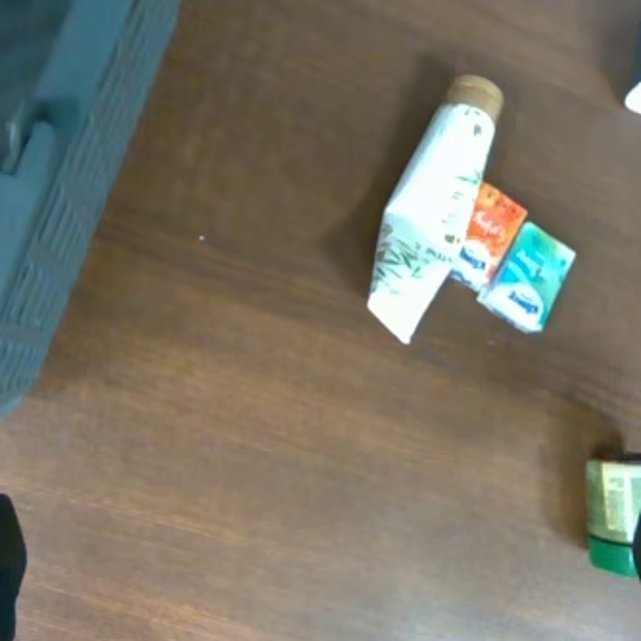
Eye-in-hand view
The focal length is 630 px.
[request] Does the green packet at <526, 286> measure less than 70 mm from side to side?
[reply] yes
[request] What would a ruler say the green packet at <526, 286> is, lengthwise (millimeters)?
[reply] 76 mm
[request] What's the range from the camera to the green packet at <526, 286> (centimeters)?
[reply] 49.0 cm
